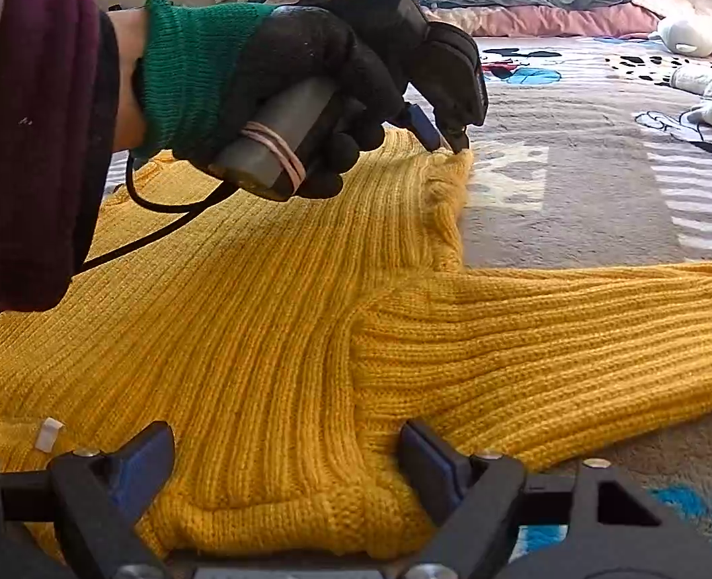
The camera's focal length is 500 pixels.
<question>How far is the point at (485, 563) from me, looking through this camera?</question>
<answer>~6.4 cm</answer>
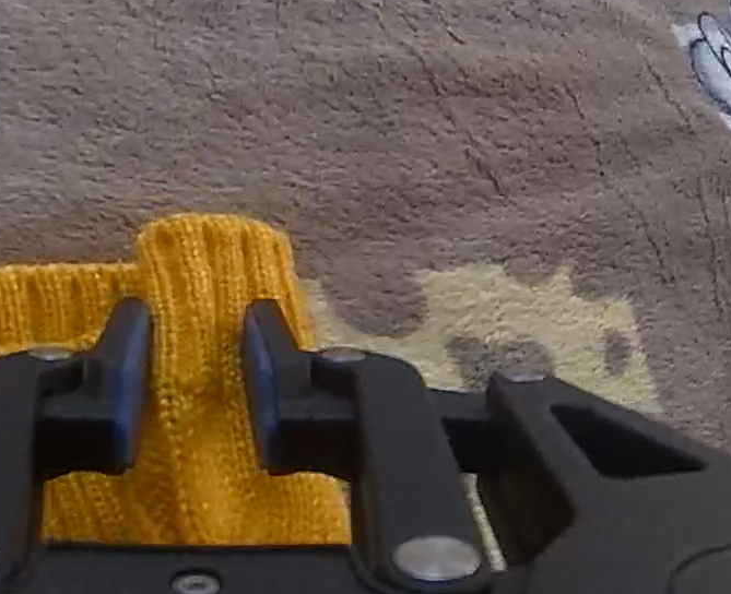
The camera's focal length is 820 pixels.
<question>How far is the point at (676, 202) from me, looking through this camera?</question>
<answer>~26.2 cm</answer>
